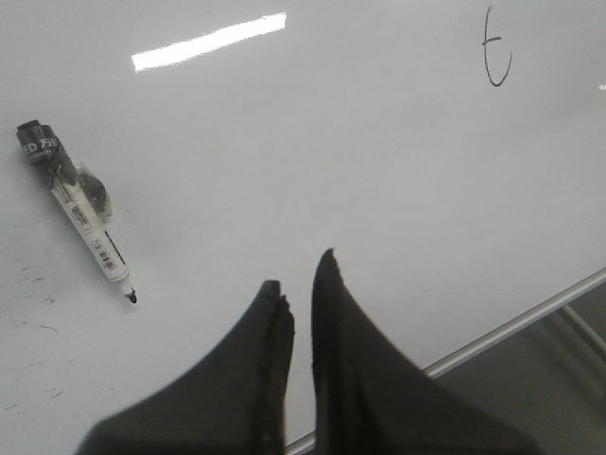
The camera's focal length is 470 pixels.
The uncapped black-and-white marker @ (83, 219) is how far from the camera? 301 millimeters
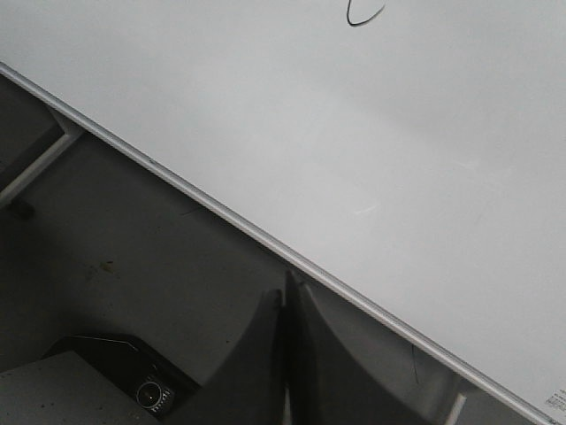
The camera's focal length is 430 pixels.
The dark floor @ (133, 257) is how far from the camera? 1053 millimeters
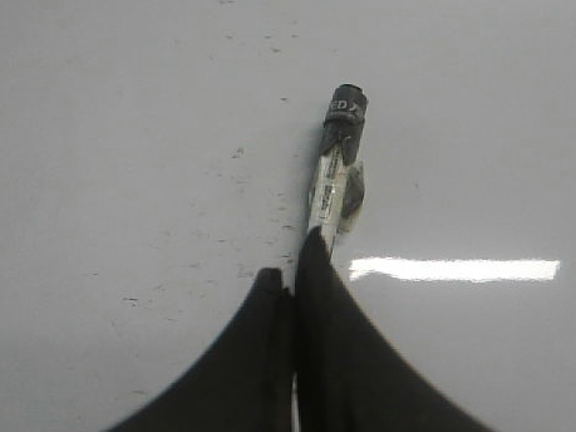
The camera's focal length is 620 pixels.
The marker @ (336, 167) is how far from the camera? 279 millimeters
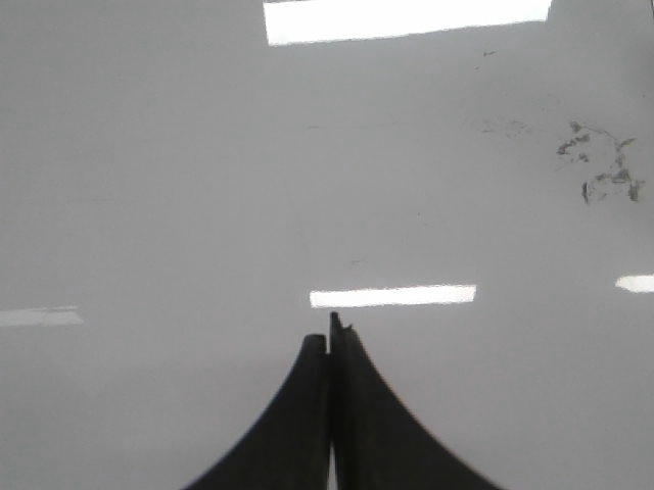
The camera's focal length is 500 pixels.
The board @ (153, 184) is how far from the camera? 348 millimeters
